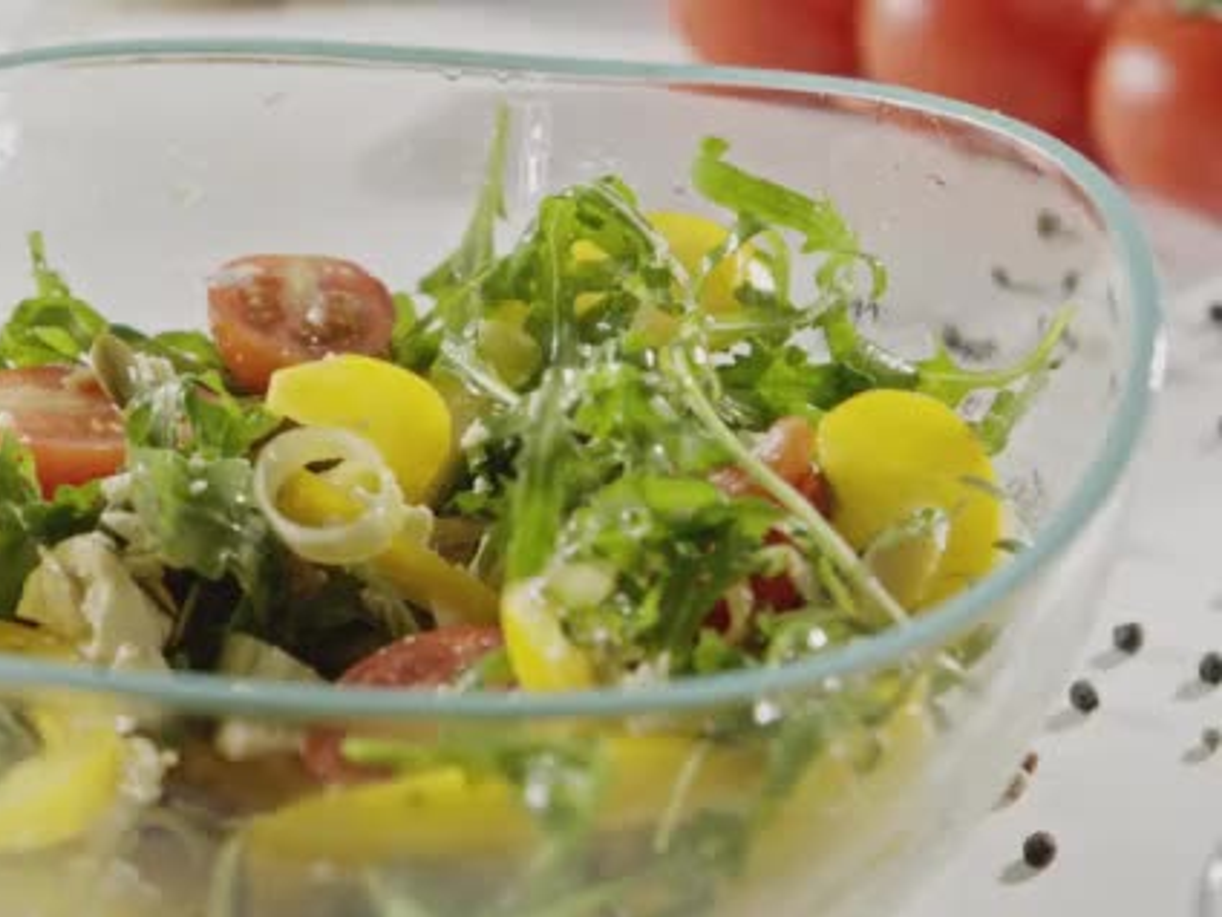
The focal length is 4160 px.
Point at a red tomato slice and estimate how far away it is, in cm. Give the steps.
Pixel: (399, 673)
Edges: (306, 765), (497, 627)
Size in the image = sqrt((497 - 306)^2 + (765 - 627)^2) = 236 px
Real size ≈ 3.2 cm
Depth = focal length * real size / size in the image = 4160 * 3.2 / 236 = 56.4 cm
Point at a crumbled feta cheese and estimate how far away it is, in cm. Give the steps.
Pixel: (96, 604)
Edges: (41, 557), (165, 664)
Size in the image = sqrt((165 - 41)^2 + (664 - 557)^2) = 164 px
Real size ≈ 2.3 cm
Depth = focal length * real size / size in the image = 4160 * 2.3 / 164 = 58.3 cm
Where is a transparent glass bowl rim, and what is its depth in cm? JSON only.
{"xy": [341, 696], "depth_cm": 50.5}
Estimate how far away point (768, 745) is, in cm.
51.6
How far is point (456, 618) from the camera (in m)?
0.594
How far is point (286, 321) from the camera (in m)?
0.674
